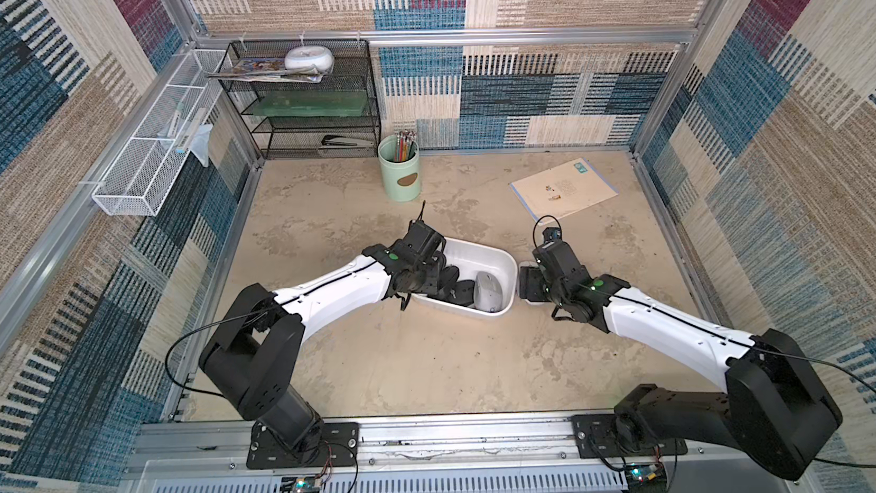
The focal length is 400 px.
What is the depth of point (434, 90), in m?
1.105
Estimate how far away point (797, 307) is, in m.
0.733
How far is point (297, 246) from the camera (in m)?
1.029
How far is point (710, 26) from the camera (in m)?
0.927
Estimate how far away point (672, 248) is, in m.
1.032
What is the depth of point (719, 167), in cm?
92.5
